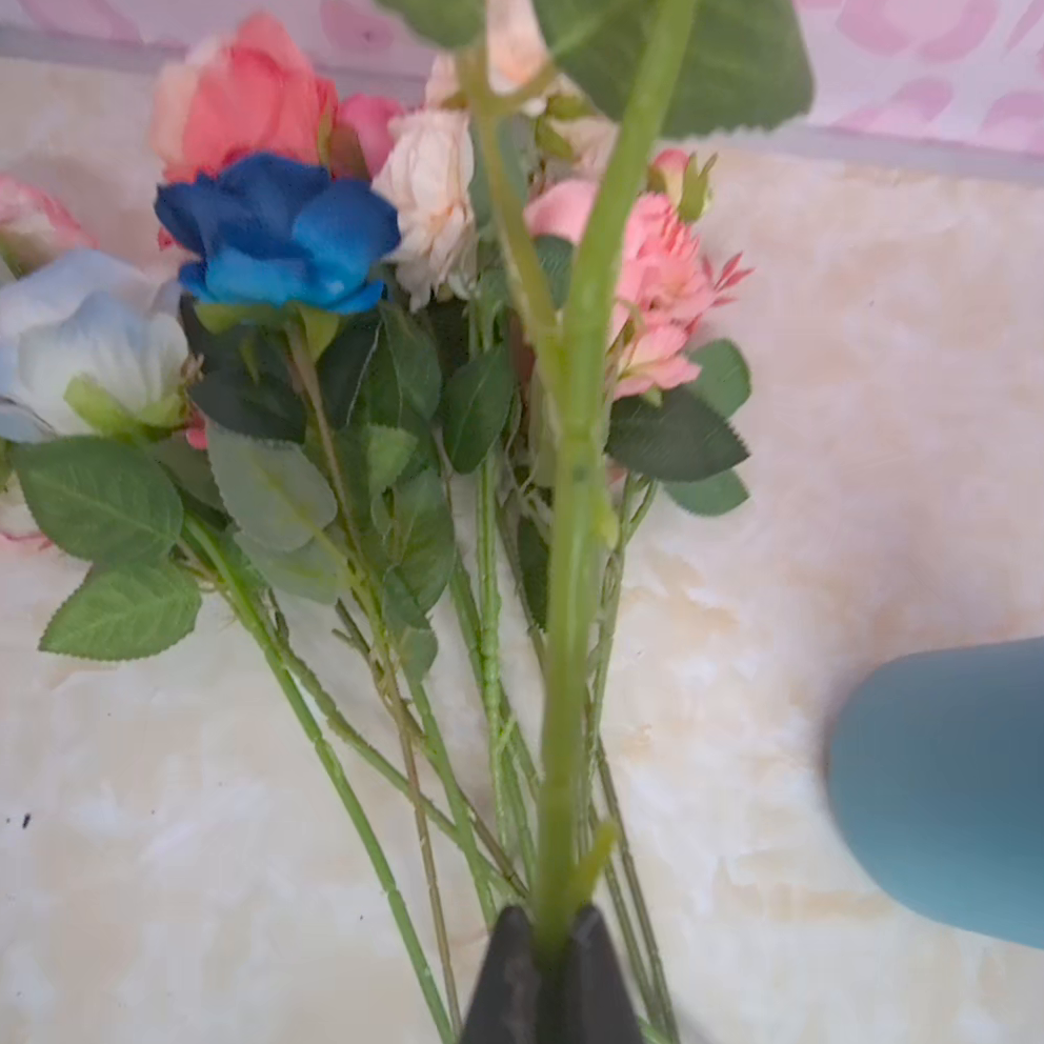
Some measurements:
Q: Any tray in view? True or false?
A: False.
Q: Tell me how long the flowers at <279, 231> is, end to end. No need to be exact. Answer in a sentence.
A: The actual length of the flowers at <279, 231> is close to 76 mm.
